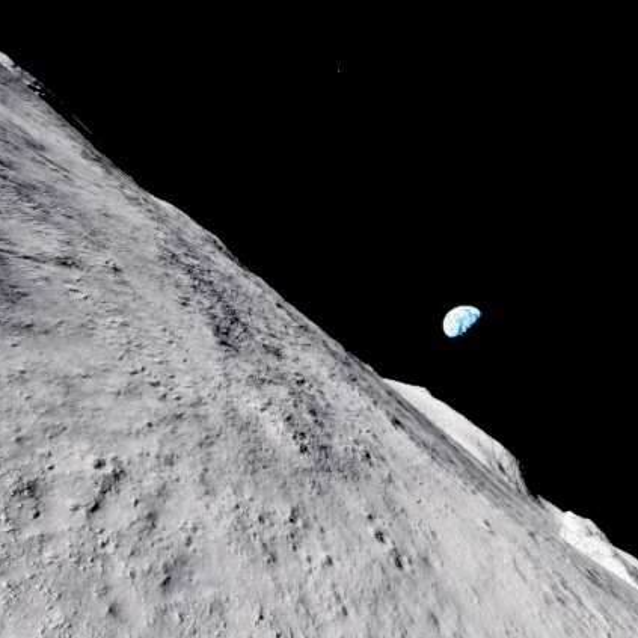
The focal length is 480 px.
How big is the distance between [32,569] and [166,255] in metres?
32.1

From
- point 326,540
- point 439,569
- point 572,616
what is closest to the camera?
point 326,540

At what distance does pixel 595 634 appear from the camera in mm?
17929

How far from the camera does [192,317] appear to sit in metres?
26.3

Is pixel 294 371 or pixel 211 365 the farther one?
pixel 294 371

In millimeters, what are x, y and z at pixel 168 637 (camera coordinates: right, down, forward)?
(-2416, 5245, 7970)

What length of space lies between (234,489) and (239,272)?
62764mm

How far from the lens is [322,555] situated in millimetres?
12550

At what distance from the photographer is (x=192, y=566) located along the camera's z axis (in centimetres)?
969

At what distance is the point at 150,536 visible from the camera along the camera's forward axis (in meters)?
9.81

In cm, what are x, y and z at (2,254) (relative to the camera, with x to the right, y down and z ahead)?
(-1027, -202, 1774)

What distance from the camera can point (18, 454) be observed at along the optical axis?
989 centimetres

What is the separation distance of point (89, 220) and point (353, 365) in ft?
155

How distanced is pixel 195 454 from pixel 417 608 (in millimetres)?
7510

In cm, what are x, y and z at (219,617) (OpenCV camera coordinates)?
(-178, 553, 886)

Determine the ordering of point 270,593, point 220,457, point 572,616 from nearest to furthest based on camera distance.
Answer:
1. point 270,593
2. point 220,457
3. point 572,616

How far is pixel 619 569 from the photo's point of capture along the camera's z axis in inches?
2116

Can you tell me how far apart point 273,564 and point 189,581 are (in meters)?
2.43

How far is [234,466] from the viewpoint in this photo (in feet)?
46.8

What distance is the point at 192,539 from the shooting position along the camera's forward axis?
10.4m

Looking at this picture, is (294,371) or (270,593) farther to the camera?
(294,371)

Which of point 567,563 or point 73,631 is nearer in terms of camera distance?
point 73,631

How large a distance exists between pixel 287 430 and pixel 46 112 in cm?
8284
